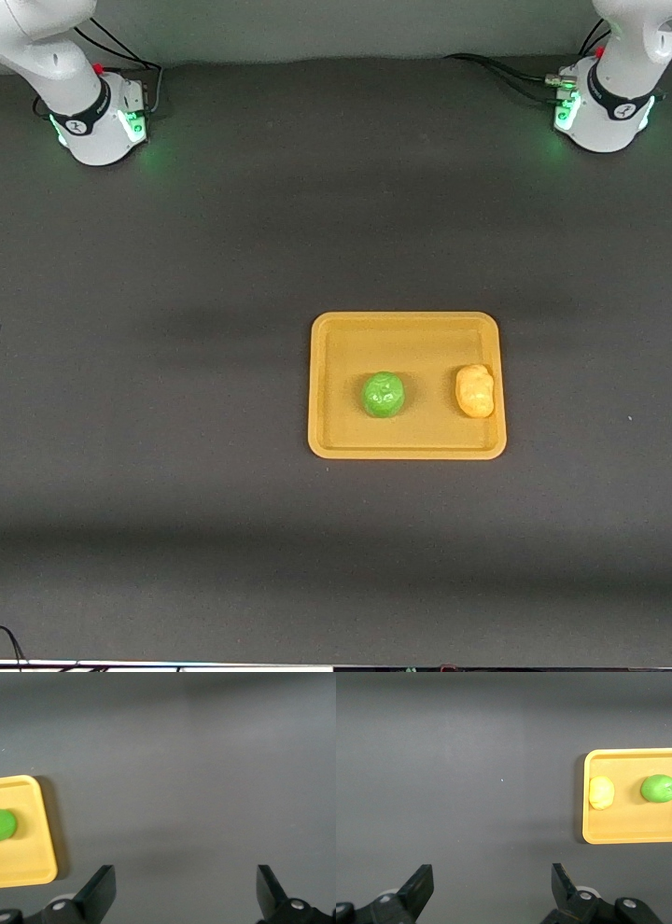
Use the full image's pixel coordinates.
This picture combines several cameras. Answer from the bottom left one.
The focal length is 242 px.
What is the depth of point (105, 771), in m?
0.56
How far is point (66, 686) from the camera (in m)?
0.54
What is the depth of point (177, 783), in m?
0.55
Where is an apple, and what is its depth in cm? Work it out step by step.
Location: (5, 824)
Opposite edges: (7, 809), (7, 838)
Size in the image = 838 - 809 = 29 px
Real size ≈ 7.0 cm
Depth = focal length · real size / size in the image = 242 · 7.0 / 29 = 58.4 cm
